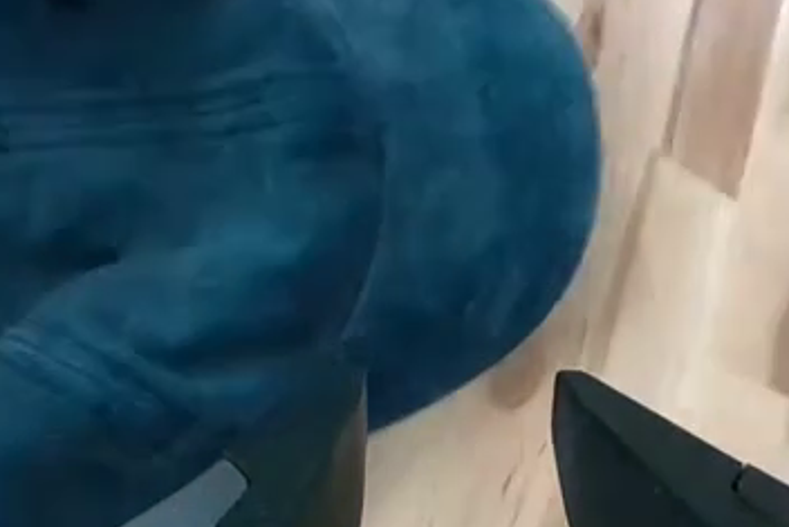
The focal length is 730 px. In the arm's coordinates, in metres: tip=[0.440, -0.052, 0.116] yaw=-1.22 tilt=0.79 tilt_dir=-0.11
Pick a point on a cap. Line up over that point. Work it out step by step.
Cap: pixel (135, 185)
Spot straight below the gripper: (300, 463)
Offset right in the image: about -0.051 m
Offset up in the image: about 0.052 m
Image right, in the arm's axes = (cos(yaw), sin(yaw)) = (cos(-1.22), sin(-1.22)) = (0.344, -0.939)
Image up, in the arm's axes = (-sin(yaw), cos(yaw)) = (0.939, 0.344)
Move = offset right * image right + offset up * image up = -0.051 * (0.344, -0.939) + 0.052 * (0.939, 0.344) = (0.031, 0.066) m
Goal = tip + move = (0.440, -0.052) + (0.031, 0.066) = (0.471, 0.014) m
Length of the move = sqrt(0.031^2 + 0.066^2) = 0.073 m
Lined up before moving (within 0.02 m)? 0.073 >= 0.02, so no
